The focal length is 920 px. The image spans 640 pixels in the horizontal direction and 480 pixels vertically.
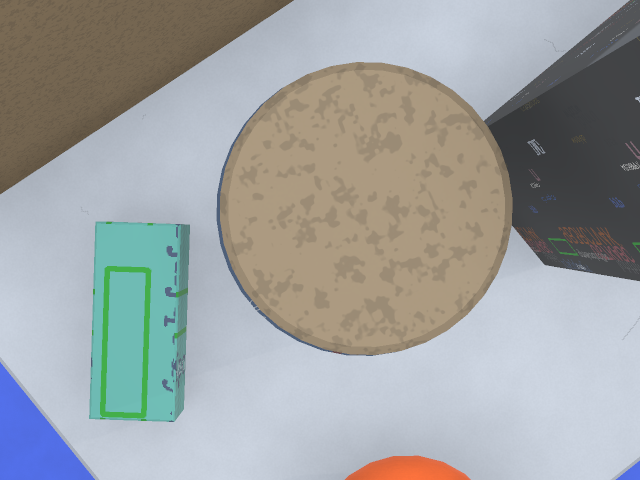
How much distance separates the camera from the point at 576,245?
0.277 meters

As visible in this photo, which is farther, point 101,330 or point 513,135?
point 101,330

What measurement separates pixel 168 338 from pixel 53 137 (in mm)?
80

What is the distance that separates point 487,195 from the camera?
19.5 cm

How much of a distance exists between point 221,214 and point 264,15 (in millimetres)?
161

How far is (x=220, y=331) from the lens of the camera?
34.7cm

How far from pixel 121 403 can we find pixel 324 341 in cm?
14.9

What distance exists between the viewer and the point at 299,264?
195 mm

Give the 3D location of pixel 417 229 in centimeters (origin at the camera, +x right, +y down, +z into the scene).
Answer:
(2.1, -0.2, 19.5)

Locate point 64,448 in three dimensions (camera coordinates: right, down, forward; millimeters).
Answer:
(-281, 229, 1013)

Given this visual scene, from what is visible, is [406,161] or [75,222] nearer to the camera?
[406,161]

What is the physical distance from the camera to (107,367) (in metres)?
0.322

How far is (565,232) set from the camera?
0.908 ft

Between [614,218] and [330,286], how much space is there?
0.075 metres

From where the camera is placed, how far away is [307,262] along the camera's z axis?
0.195 m

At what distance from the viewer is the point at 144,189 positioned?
346 mm

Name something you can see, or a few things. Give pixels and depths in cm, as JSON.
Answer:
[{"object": "box", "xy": [139, 321], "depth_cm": 32.2}]

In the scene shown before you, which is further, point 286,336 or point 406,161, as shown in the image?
point 286,336
